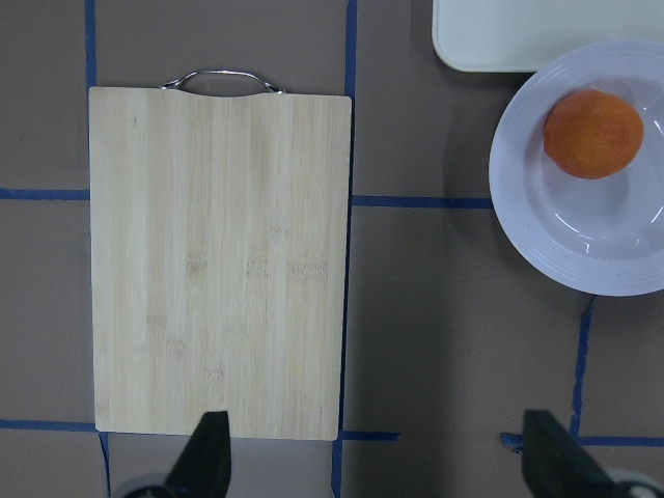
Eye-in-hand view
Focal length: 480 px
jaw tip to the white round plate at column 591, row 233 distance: 38 centimeters.
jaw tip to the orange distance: 35 centimeters.
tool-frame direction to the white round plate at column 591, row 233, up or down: Up.
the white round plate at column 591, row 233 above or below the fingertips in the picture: Above.
